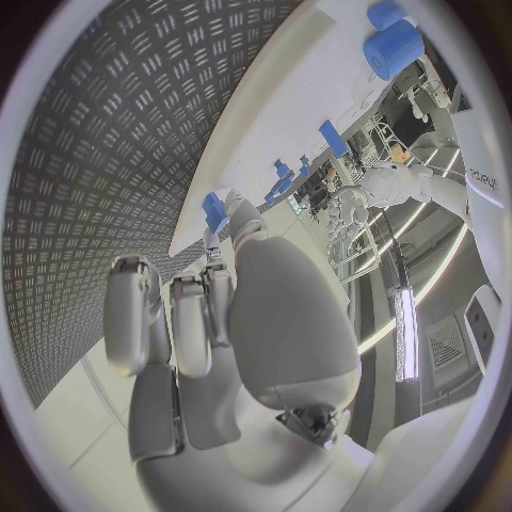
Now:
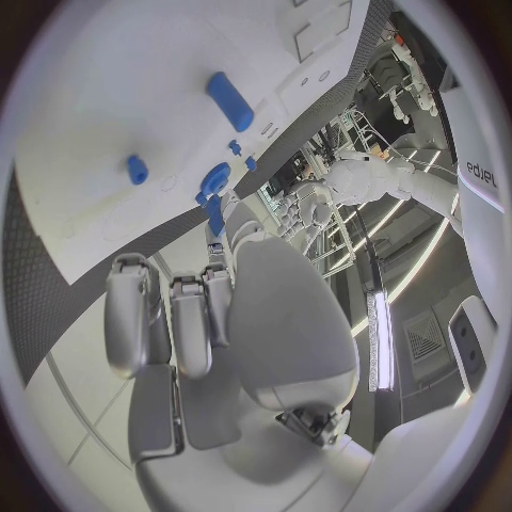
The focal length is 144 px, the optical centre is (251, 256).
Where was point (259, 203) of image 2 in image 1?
[288, 208]
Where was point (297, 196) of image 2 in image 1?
[339, 200]
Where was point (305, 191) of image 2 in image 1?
[346, 195]
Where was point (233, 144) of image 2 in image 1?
[303, 157]
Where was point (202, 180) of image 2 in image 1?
[274, 184]
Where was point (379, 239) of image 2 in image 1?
[403, 243]
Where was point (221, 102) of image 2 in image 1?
[331, 140]
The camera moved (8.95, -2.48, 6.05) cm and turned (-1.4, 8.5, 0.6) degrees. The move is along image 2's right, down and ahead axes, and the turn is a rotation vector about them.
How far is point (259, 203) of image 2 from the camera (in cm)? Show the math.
Match in image 1: (288, 208)
Lens distortion: too large to triangulate
Depth ≈ 139.3 cm
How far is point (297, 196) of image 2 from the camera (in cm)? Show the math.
Match in image 1: (339, 200)
Lens distortion: too large to triangulate
Depth ≈ 30.5 cm
